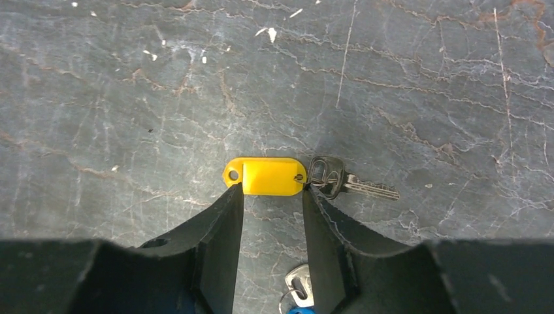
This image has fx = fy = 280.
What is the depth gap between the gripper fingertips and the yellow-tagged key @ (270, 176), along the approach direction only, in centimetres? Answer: 1.3 centimetres
